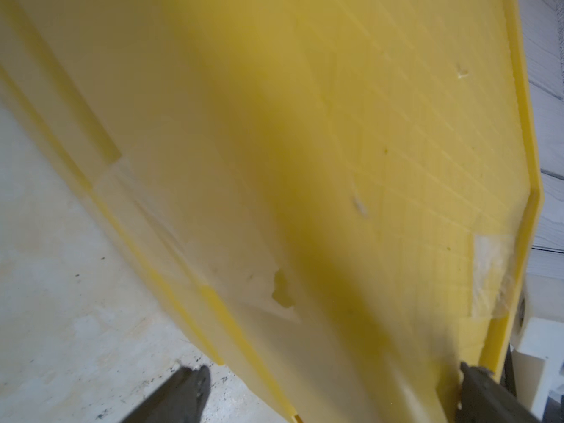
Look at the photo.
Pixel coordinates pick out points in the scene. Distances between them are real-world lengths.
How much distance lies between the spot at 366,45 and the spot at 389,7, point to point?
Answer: 0.5 in.
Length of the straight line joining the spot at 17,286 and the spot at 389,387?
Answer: 8.9 in.
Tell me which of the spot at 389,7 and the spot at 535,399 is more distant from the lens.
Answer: The spot at 535,399.
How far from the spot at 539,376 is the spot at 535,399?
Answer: 0.7 in.
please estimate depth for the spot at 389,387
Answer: 2.4 in.
